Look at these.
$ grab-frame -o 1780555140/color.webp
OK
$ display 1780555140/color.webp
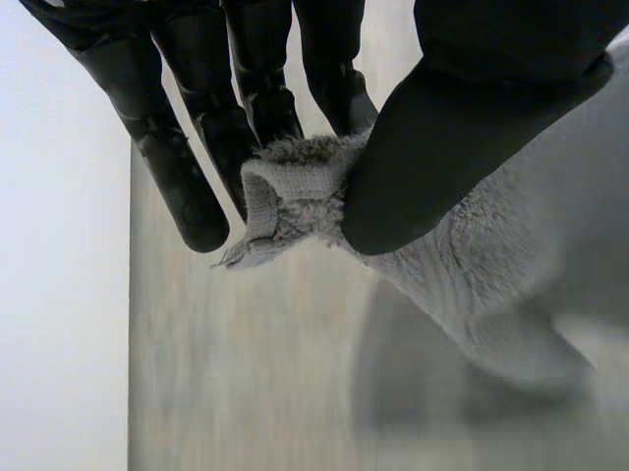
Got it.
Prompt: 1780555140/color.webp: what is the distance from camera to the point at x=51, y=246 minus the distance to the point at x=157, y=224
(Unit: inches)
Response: -7.3 inches

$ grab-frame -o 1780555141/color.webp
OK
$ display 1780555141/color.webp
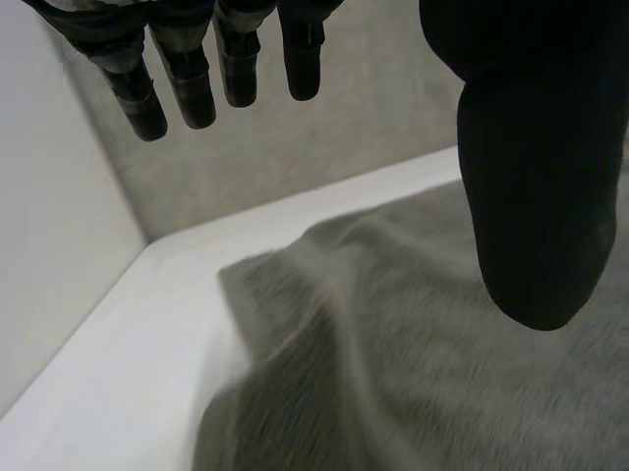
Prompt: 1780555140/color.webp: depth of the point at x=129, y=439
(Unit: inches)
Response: 21.6 inches

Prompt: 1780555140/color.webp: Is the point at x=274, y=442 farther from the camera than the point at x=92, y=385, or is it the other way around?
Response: the point at x=274, y=442

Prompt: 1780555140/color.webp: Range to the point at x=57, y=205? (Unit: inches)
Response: 17.6 inches

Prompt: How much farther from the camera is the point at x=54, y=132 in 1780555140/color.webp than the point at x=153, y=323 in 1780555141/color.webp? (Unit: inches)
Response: 2.7 inches

